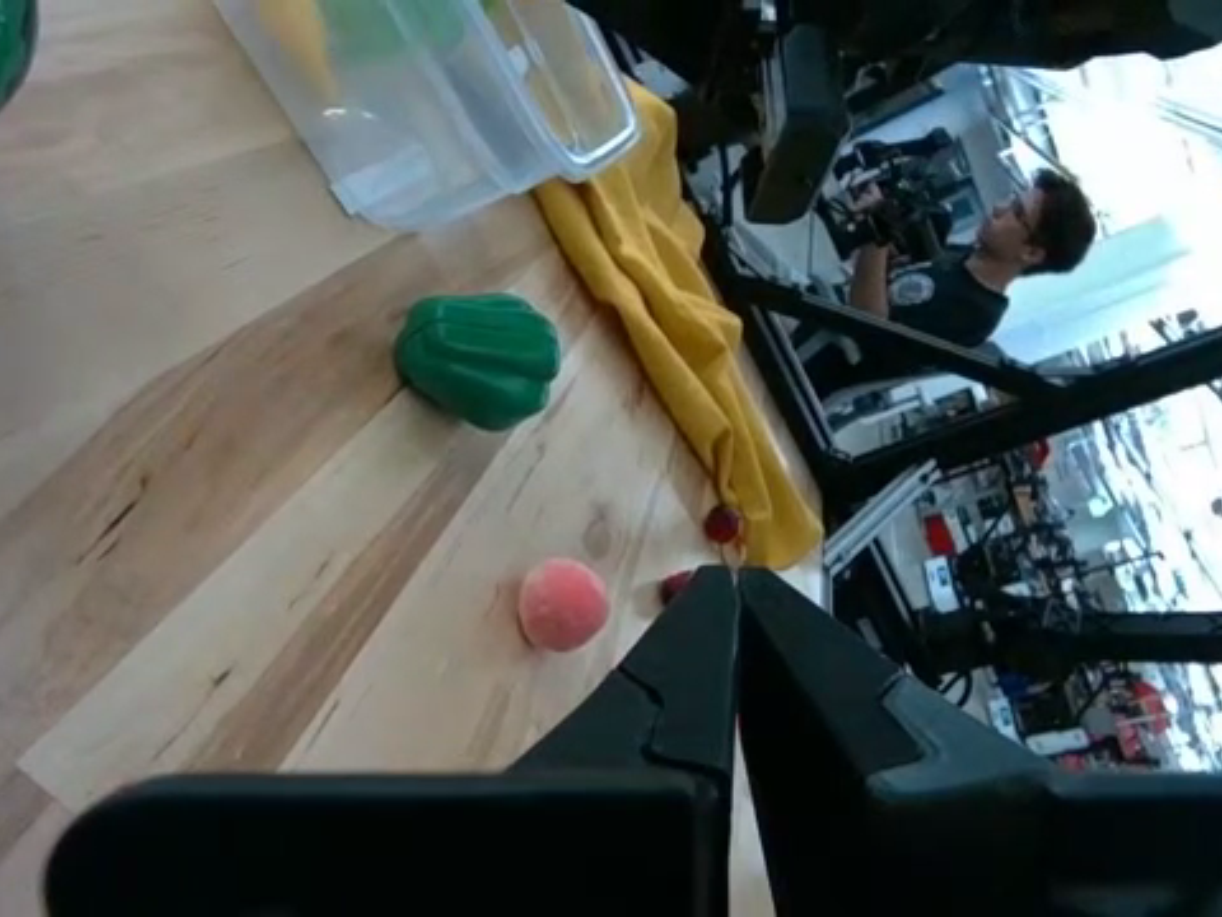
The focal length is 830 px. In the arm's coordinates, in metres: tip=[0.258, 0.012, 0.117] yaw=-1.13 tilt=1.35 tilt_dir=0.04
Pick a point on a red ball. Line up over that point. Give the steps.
Red ball: pixel (561, 599)
Where the gripper would land: (105, 812)
Error right in the picture ≈ 0.112 m
Error up in the picture ≈ 0.113 m
Picture right, in the arm's axes = (cos(yaw), sin(yaw)) = (cos(-1.13), sin(-1.13)) = (0.427, -0.904)
Picture up, in the arm's axes = (-sin(yaw), cos(yaw)) = (0.904, 0.427)
Move = error right × picture right + error up × picture up = 0.112 × (0.427, -0.904) + 0.113 × (0.904, 0.427) = (0.150, -0.053) m
Goal = tip + move = (0.258, 0.012) + (0.150, -0.053) = (0.408, -0.041) m
Distance to move = √(0.150² + (-0.053)²) = 0.159 m
Already lined up (within 0.02 m)? 0.159 ≥ 0.02, so no
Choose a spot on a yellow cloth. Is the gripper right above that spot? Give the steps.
Yellow cloth: pixel (625, 225)
Where the gripper would land: (105, 812)
Error right in the picture ≈ 0.124 m
Error up in the picture ≈ 0.394 m
Picture right, in the arm's axes = (cos(yaw), sin(yaw)) = (cos(-1.13), sin(-1.13)) = (0.427, -0.904)
Picture up, in the arm's axes = (-sin(yaw), cos(yaw)) = (0.904, 0.427)
Move = error right × picture right + error up × picture up = 0.124 × (0.427, -0.904) + 0.394 × (0.904, 0.427) = (0.409, 0.056) m
Goal = tip + move = (0.258, 0.012) + (0.409, 0.056) = (0.667, 0.068) m
Distance to move = √(0.409² + 0.056²) = 0.413 m
Lined up (within 0.02 m)? 0.413 ≥ 0.02, so no
